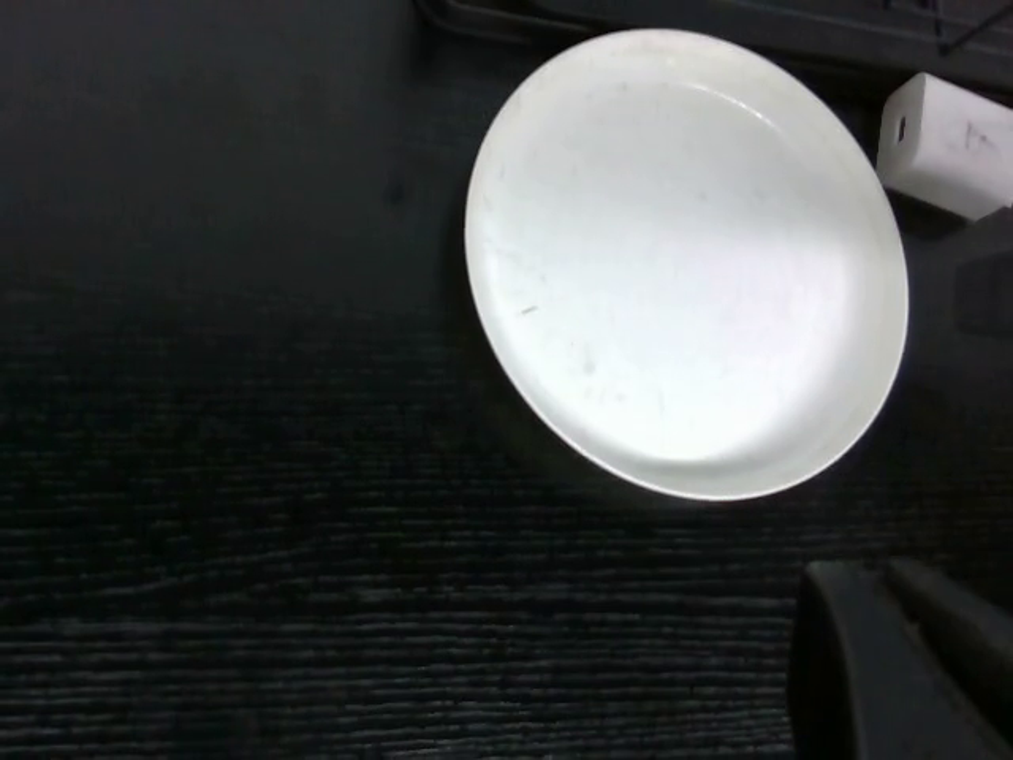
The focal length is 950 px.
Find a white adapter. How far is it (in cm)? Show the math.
Location: (950, 138)
Edge pixels: (929, 203), (973, 93)
Size in pixels = √((973 - 929)² + (203 - 93)²) = 118 px
Physical size ≈ 5.1 cm
Distance = focal length · physical size / size in pixels = 950 · 5.1 / 118 = 41.1 cm
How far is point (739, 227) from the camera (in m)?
0.424
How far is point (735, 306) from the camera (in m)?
0.414
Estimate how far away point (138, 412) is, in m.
0.332
